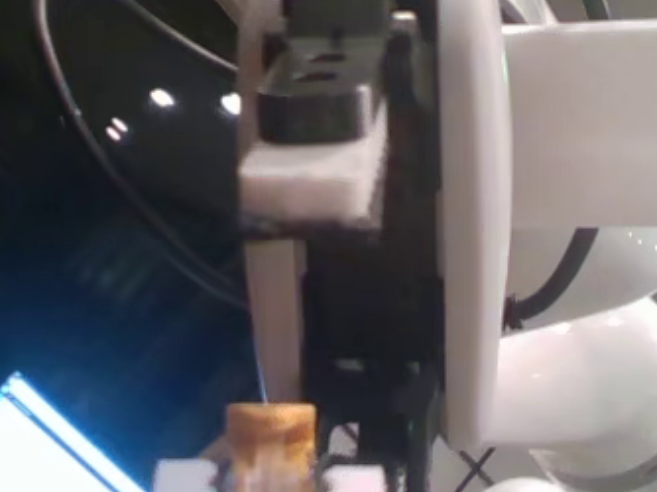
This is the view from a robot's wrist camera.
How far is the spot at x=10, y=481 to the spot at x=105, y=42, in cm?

about 123.1 centimeters

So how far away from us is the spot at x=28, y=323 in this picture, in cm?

about 301.8 centimeters

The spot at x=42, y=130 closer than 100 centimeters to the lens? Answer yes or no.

no

